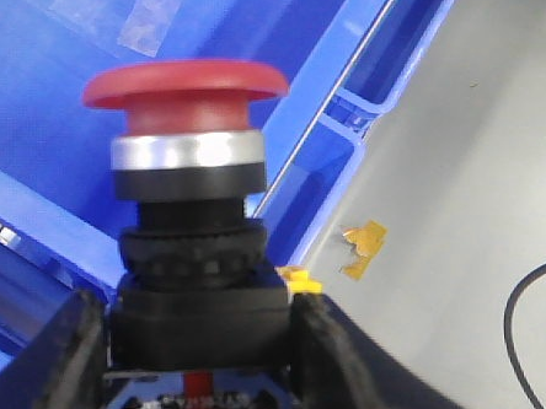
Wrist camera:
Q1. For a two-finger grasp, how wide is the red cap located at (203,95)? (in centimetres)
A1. I'd estimate 1.2 cm.

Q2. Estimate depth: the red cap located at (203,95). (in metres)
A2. Close to 0.110 m.

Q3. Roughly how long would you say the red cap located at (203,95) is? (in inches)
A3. Best guess, 1.5 in.

